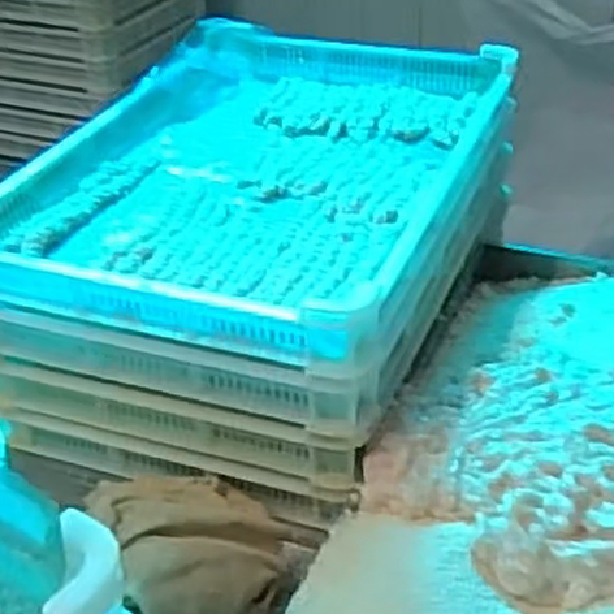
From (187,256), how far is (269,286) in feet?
0.303

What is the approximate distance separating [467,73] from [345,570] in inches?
28.07

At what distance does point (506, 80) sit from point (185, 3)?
1.175 metres

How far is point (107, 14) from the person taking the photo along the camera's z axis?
1856 mm

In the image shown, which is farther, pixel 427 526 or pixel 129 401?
pixel 129 401

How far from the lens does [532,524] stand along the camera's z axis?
650 mm

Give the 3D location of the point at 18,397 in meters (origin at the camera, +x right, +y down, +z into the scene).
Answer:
(-0.273, 0.086, 0.903)

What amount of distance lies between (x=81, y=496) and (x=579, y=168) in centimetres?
167.7

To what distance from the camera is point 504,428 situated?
735 millimetres

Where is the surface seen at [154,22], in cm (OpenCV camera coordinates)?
(-31.6, -58.7, 200.7)

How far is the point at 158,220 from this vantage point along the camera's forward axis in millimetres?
897

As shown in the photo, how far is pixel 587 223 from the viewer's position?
2256mm

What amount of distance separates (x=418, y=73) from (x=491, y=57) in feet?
0.297

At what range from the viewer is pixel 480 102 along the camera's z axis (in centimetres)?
108.1

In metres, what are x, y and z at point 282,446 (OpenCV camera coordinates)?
(-0.020, 0.117, 0.787)

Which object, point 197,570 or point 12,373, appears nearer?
point 197,570

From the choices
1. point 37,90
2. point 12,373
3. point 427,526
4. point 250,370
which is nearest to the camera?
point 427,526

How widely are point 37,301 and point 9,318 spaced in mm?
37

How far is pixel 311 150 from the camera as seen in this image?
103.3cm

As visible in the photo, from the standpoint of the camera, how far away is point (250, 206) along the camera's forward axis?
3.045 feet

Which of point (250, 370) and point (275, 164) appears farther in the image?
point (275, 164)

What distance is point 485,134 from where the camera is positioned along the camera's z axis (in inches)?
40.99

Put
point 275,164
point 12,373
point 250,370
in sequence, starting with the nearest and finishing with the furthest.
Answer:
1. point 250,370
2. point 12,373
3. point 275,164
